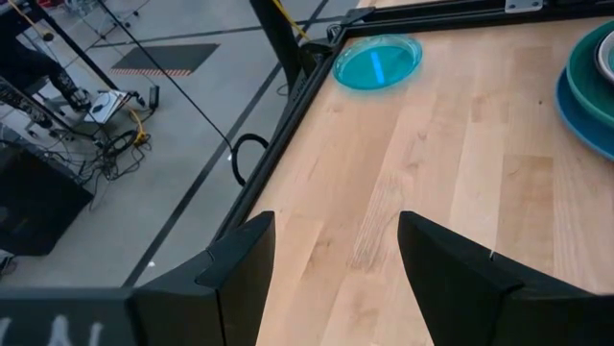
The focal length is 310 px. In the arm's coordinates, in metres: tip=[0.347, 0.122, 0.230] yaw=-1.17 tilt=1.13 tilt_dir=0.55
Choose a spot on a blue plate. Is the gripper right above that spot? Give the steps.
Blue plate: at (593, 133)
Going straight down, the gripper lands: below the image
Gap right in the image ≈ 0.247 m
Gap up in the image ≈ 0.198 m
Image right, in the arm's axes = (cos(yaw), sin(yaw)) = (cos(-1.17), sin(-1.17)) = (0.390, -0.921)
Image up, in the arm's axes = (-sin(yaw), cos(yaw)) = (0.921, 0.390)
Move = gap right × image right + gap up × image up = 0.247 × (0.390, -0.921) + 0.198 × (0.921, 0.390) = (0.279, -0.150) m
Goal = tip + move = (0.347, 0.122) + (0.279, -0.150) = (0.626, -0.028) m
Length of the move = √(0.279² + (-0.150)²) = 0.317 m
Lined up (within 0.02 m)? 0.317 ≥ 0.02, so no
